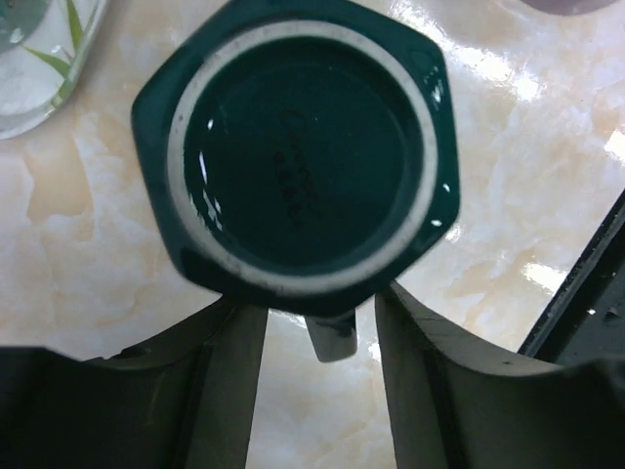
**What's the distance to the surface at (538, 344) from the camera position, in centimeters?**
The camera is 20.7 centimeters from the surface at (538, 344).

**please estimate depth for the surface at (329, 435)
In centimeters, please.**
The surface at (329, 435) sits about 20.9 centimeters away.

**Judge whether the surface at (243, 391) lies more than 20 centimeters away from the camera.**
nope

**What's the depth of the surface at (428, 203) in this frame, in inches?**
Depth: 2.7 inches.

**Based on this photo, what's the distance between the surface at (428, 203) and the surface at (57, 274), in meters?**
Close to 0.183 meters.

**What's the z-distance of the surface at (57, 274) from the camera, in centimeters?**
Close to 17.9 centimeters.

